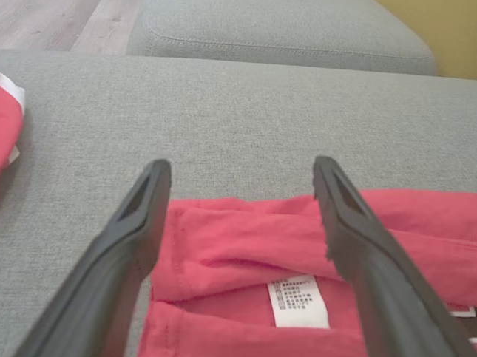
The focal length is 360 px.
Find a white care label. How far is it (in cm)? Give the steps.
Location: (300, 311)
Edges: (273, 310), (322, 300)
Size in pixels = sqrt((322 - 273)^2 + (310 - 300)^2) = 50 px
Actual size ≈ 2.6 cm
Distance from the camera = focal length * actual size / size in pixels = 360 * 2.6 / 50 = 18.7 cm
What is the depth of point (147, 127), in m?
0.290
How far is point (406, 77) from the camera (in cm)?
46.0
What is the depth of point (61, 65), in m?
0.376
